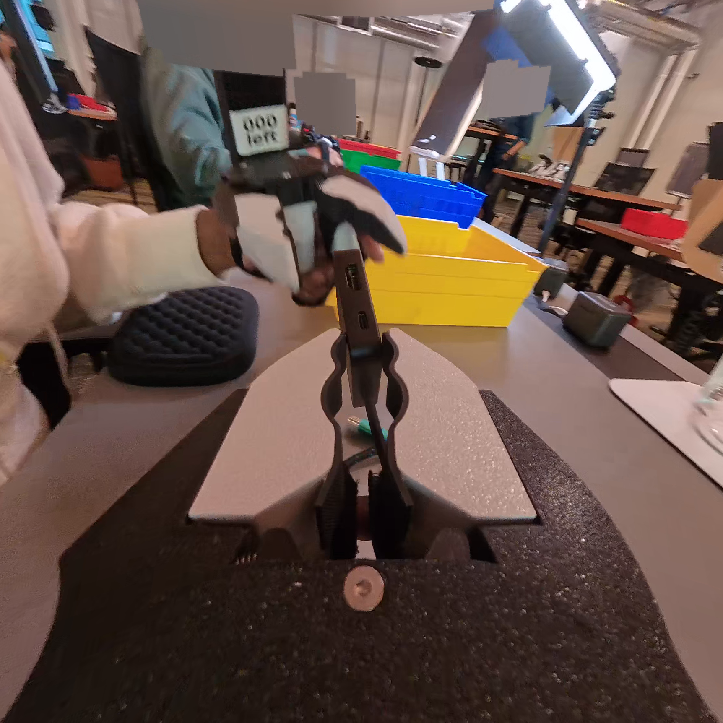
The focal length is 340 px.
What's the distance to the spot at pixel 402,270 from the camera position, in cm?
Somewhere near 40.5cm.
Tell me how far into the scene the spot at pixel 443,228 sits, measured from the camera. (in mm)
The camera is 594mm from the spot at pixel 443,228.
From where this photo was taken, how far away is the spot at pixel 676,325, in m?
Approximately 1.973m.
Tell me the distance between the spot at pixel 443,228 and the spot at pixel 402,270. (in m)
Estimated: 0.248m.
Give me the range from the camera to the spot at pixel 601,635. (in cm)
4.8cm.
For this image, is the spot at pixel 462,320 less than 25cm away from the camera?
no
